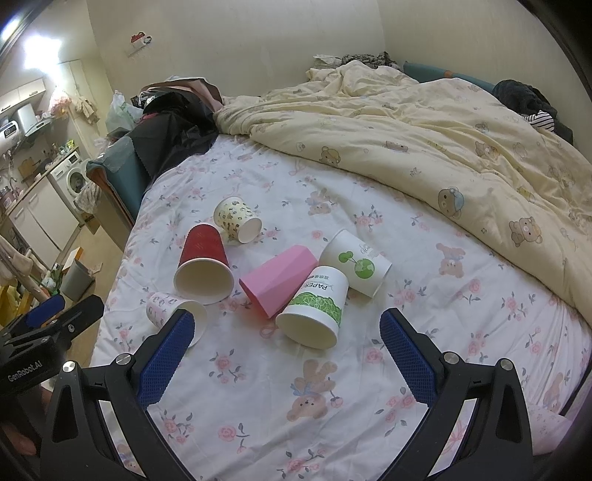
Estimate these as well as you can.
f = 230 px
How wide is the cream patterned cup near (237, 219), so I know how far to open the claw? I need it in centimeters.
6 centimeters.
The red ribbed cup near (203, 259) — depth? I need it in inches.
11 inches.
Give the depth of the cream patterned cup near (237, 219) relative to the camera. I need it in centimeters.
38 centimeters.
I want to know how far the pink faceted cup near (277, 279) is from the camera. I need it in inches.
11 inches.
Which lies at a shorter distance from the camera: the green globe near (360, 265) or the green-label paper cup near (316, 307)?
The green-label paper cup.
